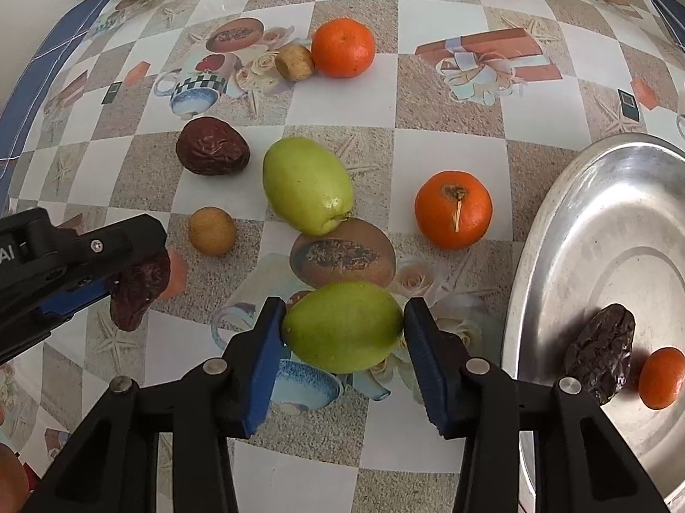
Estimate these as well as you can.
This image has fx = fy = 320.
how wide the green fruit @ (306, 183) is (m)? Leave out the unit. 0.048
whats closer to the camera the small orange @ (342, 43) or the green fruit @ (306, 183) green fruit
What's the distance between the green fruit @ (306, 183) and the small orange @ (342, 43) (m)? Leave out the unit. 0.091
